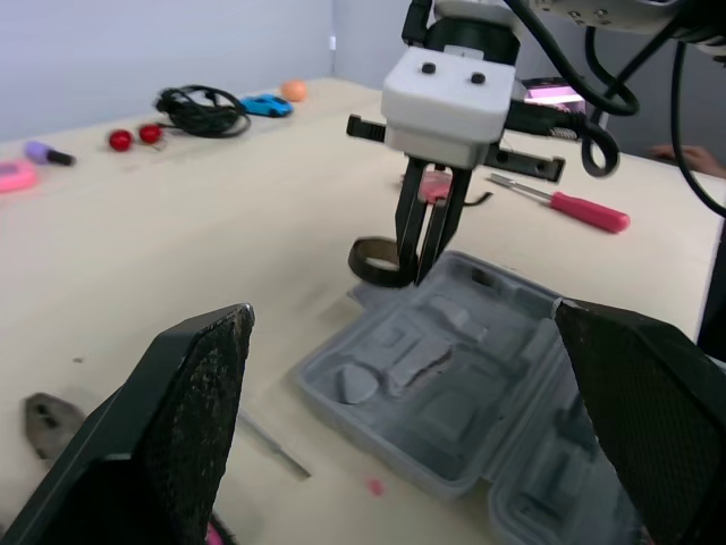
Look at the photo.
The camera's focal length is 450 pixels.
Based on this photo, what's the distance between point (363,427) and point (301,522) in cm? Format: JSON

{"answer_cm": 6}

Based on this photo, what's the distance between point (489,332) and point (38,187) in cm? Format: JSON

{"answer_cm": 49}

Based on this photo, what's the distance between point (428,486) and point (653,412) in cm? Format: JSON

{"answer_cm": 18}

depth from camera for point (363,427)
Report lengths in cm. Format: JSON

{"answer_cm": 24}

Depth of point (38,187) from the viewer in cm? Format: JSON

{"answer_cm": 49}

